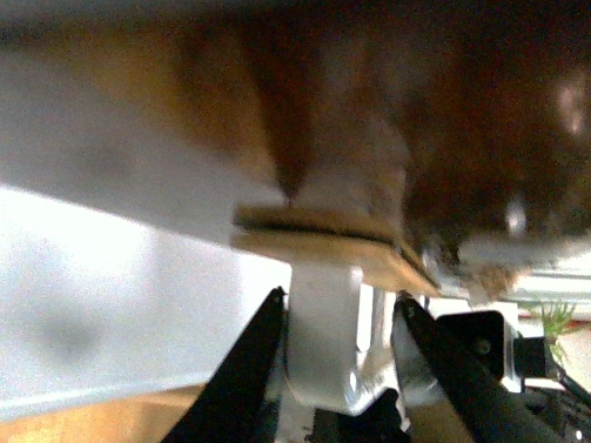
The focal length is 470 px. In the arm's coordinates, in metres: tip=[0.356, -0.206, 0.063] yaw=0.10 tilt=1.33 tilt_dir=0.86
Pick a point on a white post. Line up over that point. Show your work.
White post: pixel (326, 330)
Spot straight below the gripper: (329, 294)
Offset right in the image ~ -0.017 m
Offset up in the image ~ -0.006 m
Image right, in the arm's axes = (cos(yaw), sin(yaw)) = (cos(0.10), sin(0.10)) = (0.995, 0.100)
Image up, in the arm's axes = (-sin(yaw), cos(yaw)) = (-0.100, 0.995)
Move = offset right * image right + offset up * image up = -0.017 * (0.995, 0.100) + (-0.006) * (-0.100, 0.995) = (-0.016, -0.008) m
New position = tip + move = (0.356, -0.206) + (-0.016, -0.008) = (0.340, -0.214) m
Distance to move = sqrt((-0.016)**2 + (-0.008)**2) = 0.018 m
Lined up before moving (within 0.02 m)? 0.018 < 0.02, so yes
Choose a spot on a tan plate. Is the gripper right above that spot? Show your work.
Tan plate: pixel (326, 241)
Spot straight below the gripper: (329, 294)
Offset right in the image ~ -0.019 m
Offset up in the image ~ 0.009 m
Image right, in the arm's axes = (cos(yaw), sin(yaw)) = (cos(0.10), sin(0.10)) = (0.995, 0.100)
Image up, in the arm's axes = (-sin(yaw), cos(yaw)) = (-0.100, 0.995)
Move = offset right * image right + offset up * image up = -0.019 * (0.995, 0.100) + 0.009 * (-0.100, 0.995) = (-0.020, 0.007) m
New position = tip + move = (0.356, -0.206) + (-0.020, 0.007) = (0.336, -0.199) m
Distance to move = sqrt((-0.020)**2 + 0.007**2) = 0.021 m
Lined up (within 0.02 m)? 0.021 >= 0.02, so no
